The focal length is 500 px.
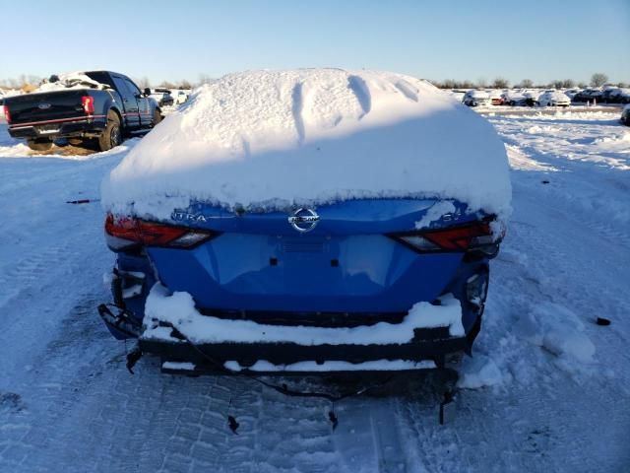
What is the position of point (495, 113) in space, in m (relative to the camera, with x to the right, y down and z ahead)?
(11.26, -7.64, 31.44)

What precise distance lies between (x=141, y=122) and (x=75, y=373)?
41.0 ft

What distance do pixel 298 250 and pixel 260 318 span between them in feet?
1.23

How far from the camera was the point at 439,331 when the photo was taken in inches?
86.7

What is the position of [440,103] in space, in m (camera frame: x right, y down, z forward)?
(0.74, -0.78, 2.98)

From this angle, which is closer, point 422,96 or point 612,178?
point 422,96

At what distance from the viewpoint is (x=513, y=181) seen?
954cm

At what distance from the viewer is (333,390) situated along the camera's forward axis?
9.12ft

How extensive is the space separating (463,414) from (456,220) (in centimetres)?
108

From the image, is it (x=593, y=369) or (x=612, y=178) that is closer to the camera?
(x=593, y=369)

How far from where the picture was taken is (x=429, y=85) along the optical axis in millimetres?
3543

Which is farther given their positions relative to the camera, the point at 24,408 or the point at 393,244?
the point at 24,408

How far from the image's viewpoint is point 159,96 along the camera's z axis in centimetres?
2950

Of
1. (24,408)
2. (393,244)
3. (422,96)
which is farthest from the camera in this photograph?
(422,96)

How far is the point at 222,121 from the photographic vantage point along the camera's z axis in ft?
8.61

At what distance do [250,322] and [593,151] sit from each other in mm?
13624

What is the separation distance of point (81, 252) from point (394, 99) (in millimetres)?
3637

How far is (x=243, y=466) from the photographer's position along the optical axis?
7.36 feet

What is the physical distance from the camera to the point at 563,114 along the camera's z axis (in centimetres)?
2855

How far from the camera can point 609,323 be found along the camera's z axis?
3605 millimetres

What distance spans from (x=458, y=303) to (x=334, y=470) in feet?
3.00

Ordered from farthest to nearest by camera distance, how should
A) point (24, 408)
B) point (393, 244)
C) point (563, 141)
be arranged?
1. point (563, 141)
2. point (24, 408)
3. point (393, 244)

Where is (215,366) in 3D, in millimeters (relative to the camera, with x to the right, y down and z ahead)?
(-443, 574, 2234)
